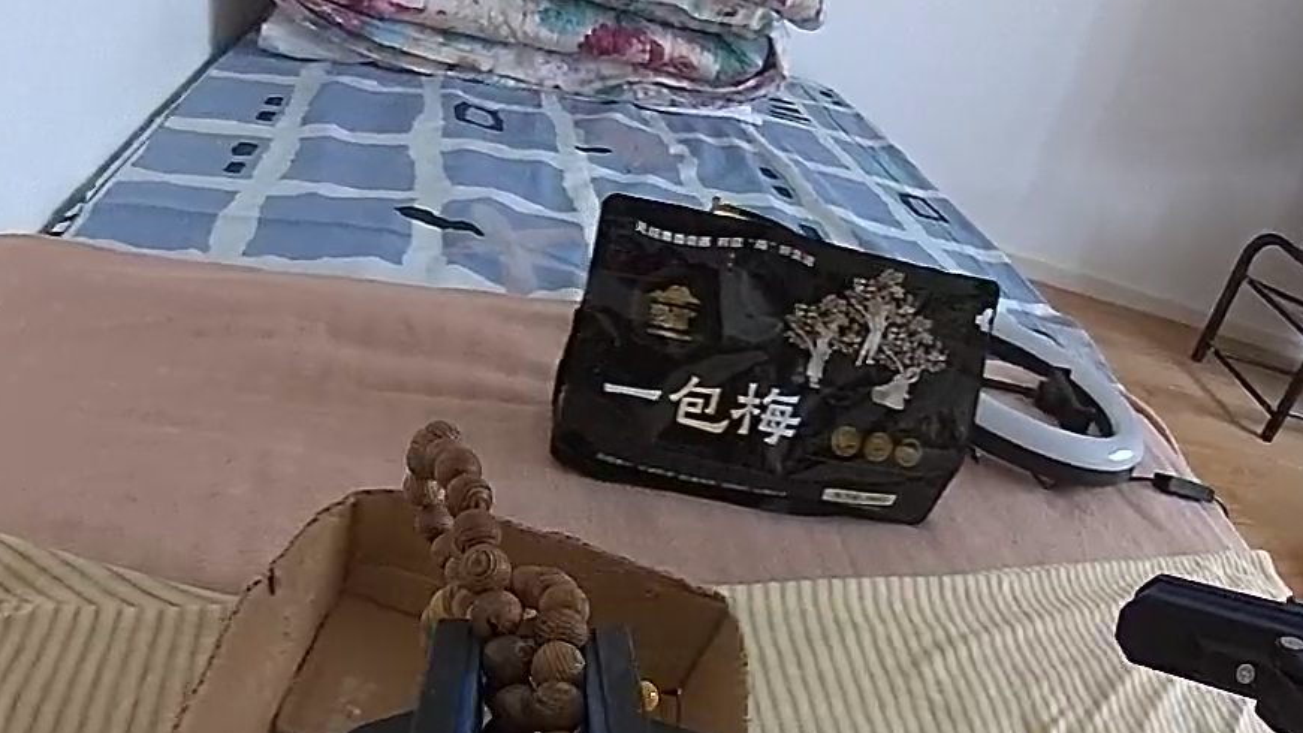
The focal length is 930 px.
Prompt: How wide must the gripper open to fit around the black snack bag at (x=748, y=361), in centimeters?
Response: 15.0 centimeters wide.

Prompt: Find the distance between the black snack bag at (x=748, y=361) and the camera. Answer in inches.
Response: Approximately 18.9 inches.

